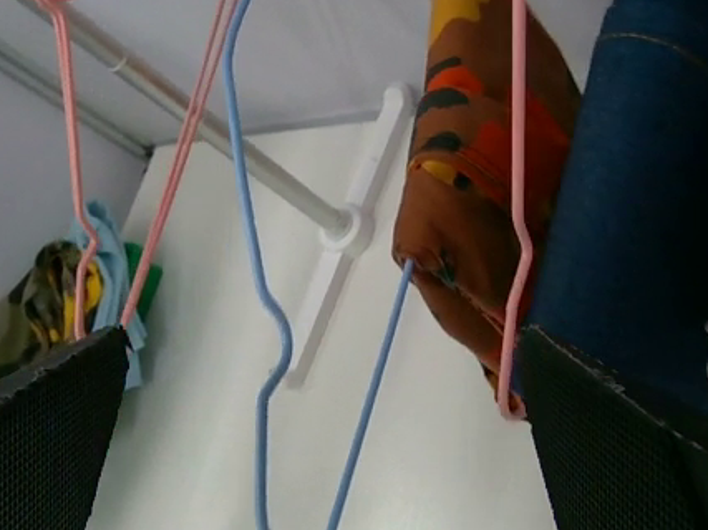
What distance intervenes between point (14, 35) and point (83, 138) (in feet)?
0.667

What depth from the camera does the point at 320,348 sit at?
0.699m

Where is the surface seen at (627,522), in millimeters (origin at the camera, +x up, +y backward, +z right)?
(-38, -98, 41)

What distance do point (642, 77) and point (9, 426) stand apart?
0.271 meters

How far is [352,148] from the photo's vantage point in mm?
799

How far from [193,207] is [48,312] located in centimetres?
24.4

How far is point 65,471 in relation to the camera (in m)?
0.115

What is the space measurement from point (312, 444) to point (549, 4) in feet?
1.553

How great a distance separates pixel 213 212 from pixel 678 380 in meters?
0.690

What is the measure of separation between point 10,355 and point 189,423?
28.5 cm

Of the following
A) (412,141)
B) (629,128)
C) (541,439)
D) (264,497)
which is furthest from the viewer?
(264,497)

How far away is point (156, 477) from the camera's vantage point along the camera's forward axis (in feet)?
2.498

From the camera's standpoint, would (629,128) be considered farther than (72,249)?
No

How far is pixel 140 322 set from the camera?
821 mm

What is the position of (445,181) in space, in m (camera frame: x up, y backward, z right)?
(0.040, -0.314, 0.044)

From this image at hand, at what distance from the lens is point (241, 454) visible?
701mm

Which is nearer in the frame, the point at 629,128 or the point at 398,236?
the point at 629,128

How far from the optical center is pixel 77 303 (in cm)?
78.4

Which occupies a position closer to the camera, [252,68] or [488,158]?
[488,158]

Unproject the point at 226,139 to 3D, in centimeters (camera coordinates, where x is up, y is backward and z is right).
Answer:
(11.0, -56.3, -11.2)

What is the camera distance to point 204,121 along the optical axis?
541 mm

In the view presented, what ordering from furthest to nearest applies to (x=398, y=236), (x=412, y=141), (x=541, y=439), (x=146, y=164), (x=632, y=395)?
1. (x=146, y=164)
2. (x=412, y=141)
3. (x=398, y=236)
4. (x=541, y=439)
5. (x=632, y=395)

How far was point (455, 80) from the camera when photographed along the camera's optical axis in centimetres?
34.4
